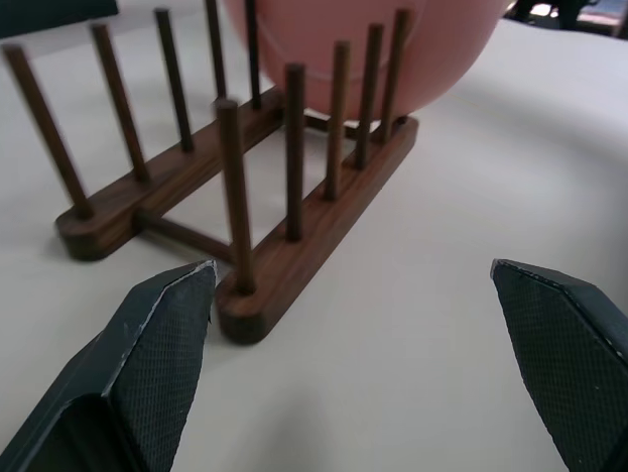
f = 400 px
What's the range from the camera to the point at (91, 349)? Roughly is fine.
6 cm
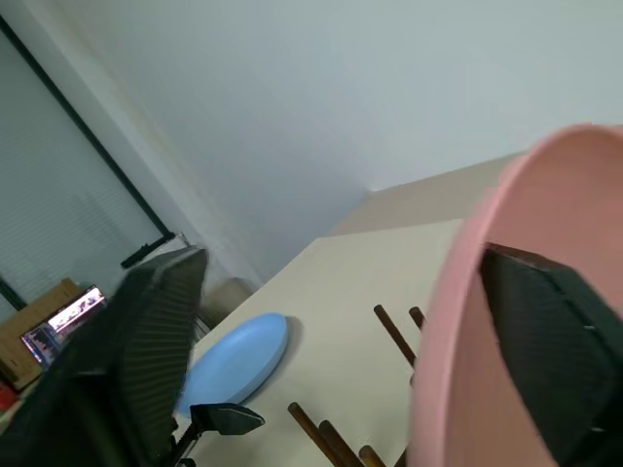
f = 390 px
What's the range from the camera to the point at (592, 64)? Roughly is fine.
49 cm
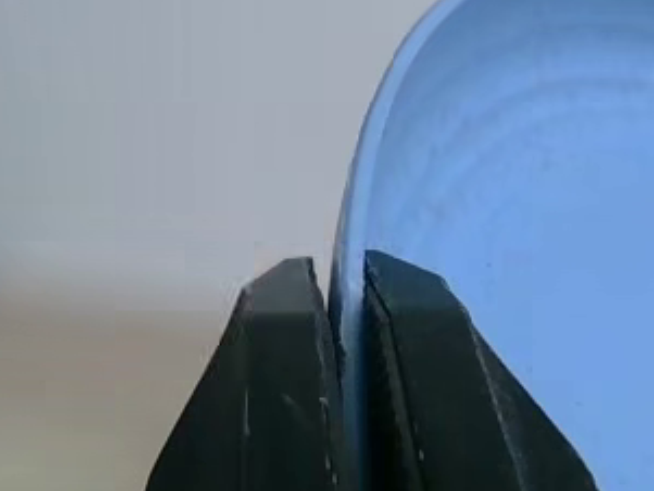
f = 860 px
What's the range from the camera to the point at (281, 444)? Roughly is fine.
7 cm
